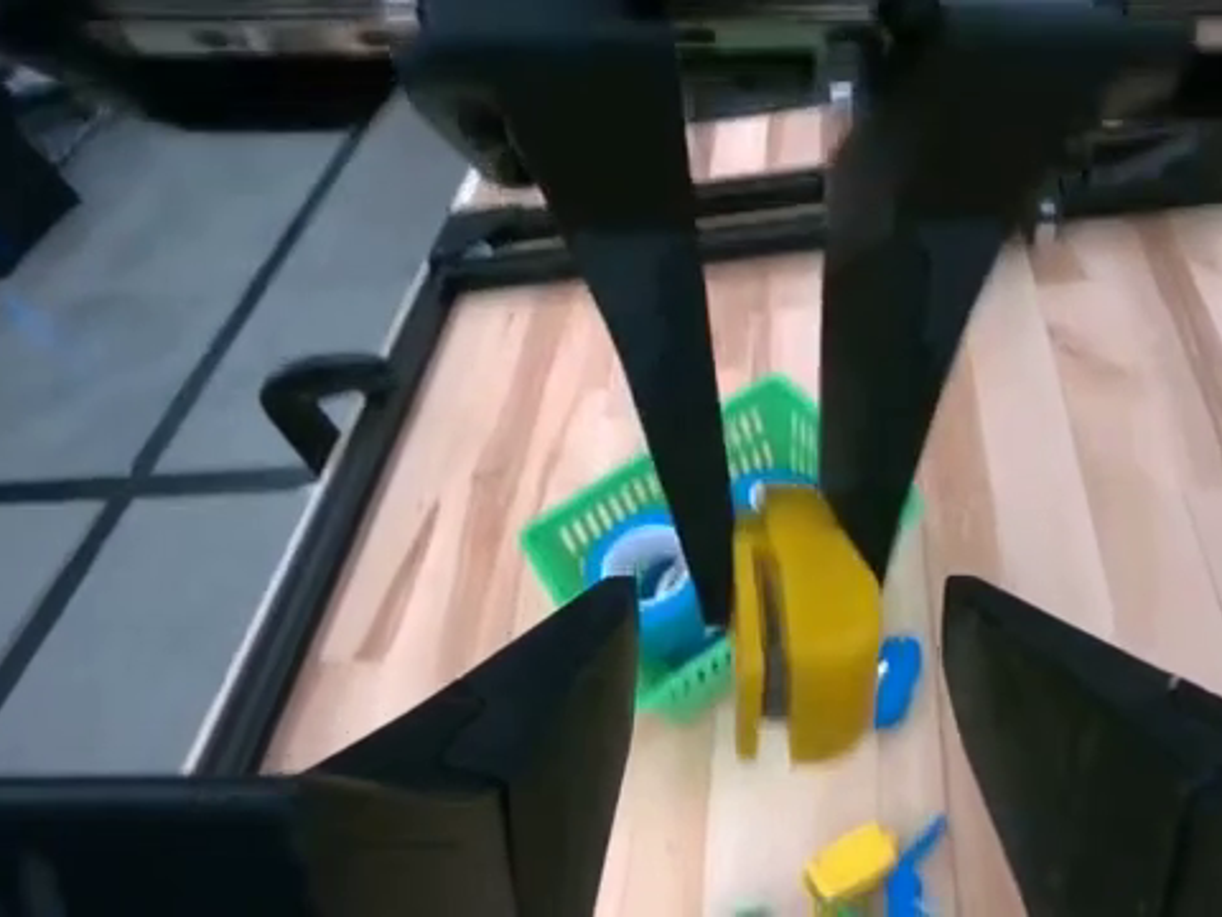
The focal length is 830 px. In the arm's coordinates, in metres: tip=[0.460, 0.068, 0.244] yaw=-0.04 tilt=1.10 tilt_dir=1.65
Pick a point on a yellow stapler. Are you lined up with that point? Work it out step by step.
Yellow stapler: pixel (803, 576)
Spot straight below the gripper: (796, 610)
Error right in the image ≈ 0.003 m
Error up in the image ≈ -0.004 m
Image right, in the arm's axes = (cos(yaw), sin(yaw)) = (cos(-0.04), sin(-0.04)) = (0.999, -0.040)
Image up, in the arm's axes = (-sin(yaw), cos(yaw)) = (0.040, 0.999)
Move = error right × image right + error up × image up = 0.003 × (0.999, -0.040) + (-0.004) × (0.040, 0.999) = (0.003, -0.004) m
New position = tip + move = (0.460, 0.068) + (0.003, -0.004) = (0.463, 0.064) m
Distance to move = √(0.003² + (-0.004)²) = 0.005 m
Lined up (within 0.02 m)? 0.005 < 0.02, so yes
